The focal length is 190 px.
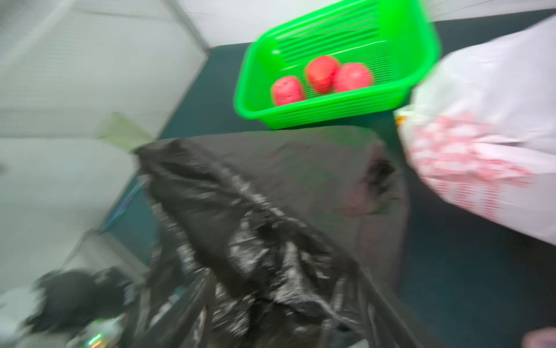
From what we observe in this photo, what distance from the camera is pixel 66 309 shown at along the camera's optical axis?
0.319 meters

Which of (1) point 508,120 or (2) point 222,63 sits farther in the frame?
(2) point 222,63

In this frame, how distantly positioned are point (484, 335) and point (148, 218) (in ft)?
2.207

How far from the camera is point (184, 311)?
0.076 meters

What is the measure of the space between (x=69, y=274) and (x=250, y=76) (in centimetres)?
49.7

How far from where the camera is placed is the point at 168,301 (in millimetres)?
345

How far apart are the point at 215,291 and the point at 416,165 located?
0.317m

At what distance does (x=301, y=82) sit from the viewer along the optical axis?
0.512m

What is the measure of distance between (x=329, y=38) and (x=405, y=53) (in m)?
0.185

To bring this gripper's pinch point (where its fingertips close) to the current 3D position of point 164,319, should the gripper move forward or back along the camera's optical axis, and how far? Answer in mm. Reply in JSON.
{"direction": "back", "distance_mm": 25}

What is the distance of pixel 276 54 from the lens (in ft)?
1.738

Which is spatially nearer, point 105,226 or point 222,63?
point 105,226

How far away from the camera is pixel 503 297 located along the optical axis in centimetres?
23.8

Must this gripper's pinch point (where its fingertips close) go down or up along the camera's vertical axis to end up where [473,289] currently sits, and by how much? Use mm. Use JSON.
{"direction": "down", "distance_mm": 91}

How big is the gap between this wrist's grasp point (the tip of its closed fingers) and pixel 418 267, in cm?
28.0

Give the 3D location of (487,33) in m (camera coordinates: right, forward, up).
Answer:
(0.425, 0.399, 0.265)

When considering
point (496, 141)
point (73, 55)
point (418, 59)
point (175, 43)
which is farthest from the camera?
point (175, 43)

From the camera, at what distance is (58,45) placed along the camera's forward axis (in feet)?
1.565

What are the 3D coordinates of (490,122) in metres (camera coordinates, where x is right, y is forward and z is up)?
(0.269, 0.249, 0.059)

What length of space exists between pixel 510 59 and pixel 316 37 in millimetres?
362

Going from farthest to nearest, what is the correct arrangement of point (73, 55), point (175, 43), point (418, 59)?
point (175, 43), point (73, 55), point (418, 59)

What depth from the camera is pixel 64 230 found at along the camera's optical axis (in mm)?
550

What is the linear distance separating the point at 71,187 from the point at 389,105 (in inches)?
32.67

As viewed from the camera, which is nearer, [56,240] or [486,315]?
[486,315]

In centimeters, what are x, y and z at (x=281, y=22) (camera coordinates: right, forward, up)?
(0.0, 59.4, 42.3)

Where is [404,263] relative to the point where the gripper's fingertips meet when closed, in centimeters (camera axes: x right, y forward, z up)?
(18.1, 19.2, -7.5)

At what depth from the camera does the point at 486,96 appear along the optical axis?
0.268m
